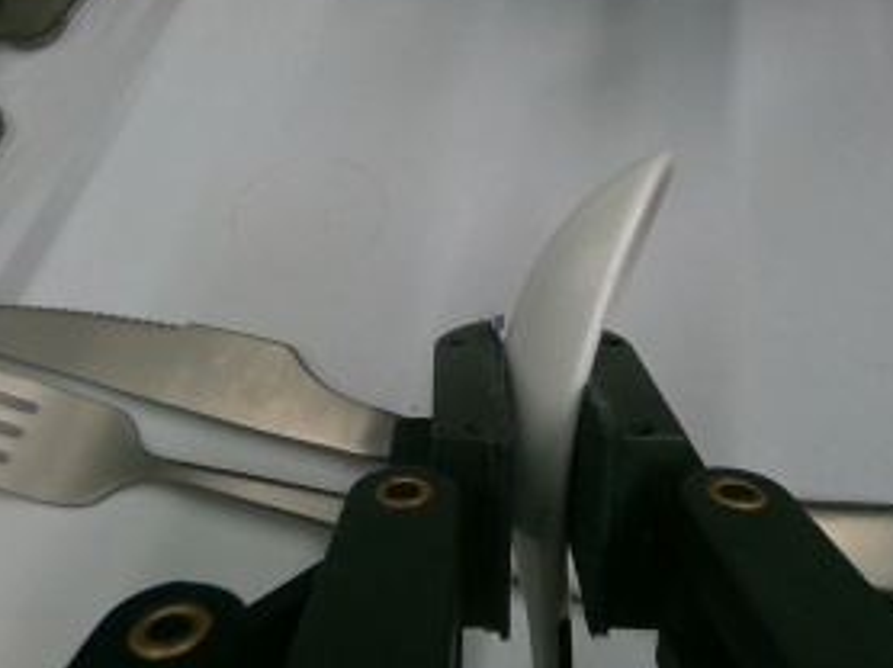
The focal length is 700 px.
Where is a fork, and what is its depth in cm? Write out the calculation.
Location: (53, 448)
Opposite edges: (42, 503), (76, 395)
Size in pixels = sqrt((76 - 42)**2 + (503 - 395)**2) = 113 px
Actual size ~ 2.4 cm
Distance = focal length * actual size / size in pixels = 700 * 2.4 / 113 = 14.9 cm
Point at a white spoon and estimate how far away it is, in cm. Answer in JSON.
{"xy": [583, 271], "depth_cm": 9.3}
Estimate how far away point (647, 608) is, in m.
0.08
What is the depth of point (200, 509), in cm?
14.4
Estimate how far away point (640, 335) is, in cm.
16.1
